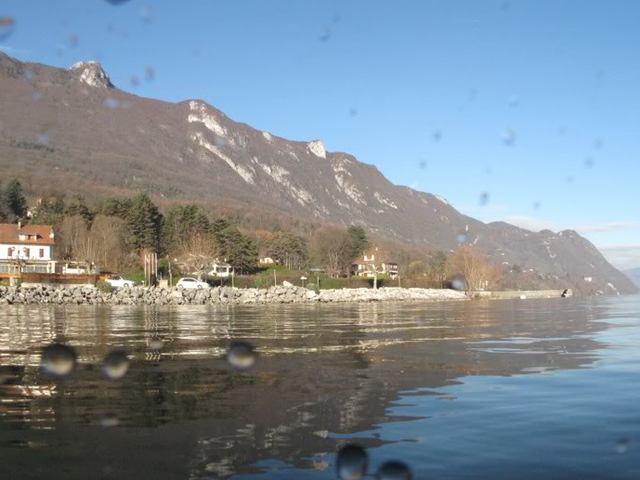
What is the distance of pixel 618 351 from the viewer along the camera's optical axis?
15993mm

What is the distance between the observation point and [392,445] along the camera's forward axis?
648 centimetres

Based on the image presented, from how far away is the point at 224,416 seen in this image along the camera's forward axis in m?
7.62

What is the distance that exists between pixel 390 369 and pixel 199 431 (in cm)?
571

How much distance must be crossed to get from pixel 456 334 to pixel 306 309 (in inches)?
1002

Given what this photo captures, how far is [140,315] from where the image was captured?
108 feet

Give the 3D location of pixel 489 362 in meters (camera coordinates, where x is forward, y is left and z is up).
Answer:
(13.37, -3.50, -2.54)

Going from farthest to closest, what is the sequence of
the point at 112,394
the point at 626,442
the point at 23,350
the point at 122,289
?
the point at 122,289 > the point at 23,350 > the point at 112,394 > the point at 626,442

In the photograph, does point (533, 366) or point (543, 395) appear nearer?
point (543, 395)

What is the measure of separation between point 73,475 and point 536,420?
5.31 m

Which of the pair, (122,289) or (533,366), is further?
(122,289)

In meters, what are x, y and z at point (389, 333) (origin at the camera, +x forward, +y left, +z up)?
(21.26, -2.28, -3.11)

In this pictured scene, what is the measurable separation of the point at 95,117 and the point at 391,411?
59.9 m

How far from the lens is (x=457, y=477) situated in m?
5.42

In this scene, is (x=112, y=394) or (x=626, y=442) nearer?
(x=626, y=442)

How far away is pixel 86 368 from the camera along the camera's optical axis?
37.1 ft

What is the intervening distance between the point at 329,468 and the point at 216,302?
1999 inches

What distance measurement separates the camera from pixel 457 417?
25.8ft

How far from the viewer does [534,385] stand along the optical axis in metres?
10.4

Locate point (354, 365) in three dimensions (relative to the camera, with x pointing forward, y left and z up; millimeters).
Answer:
(12471, -663, -2444)

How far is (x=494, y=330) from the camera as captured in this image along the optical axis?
24327 mm

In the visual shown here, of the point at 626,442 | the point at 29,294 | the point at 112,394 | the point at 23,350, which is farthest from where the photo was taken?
the point at 29,294

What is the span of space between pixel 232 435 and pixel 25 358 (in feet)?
24.7
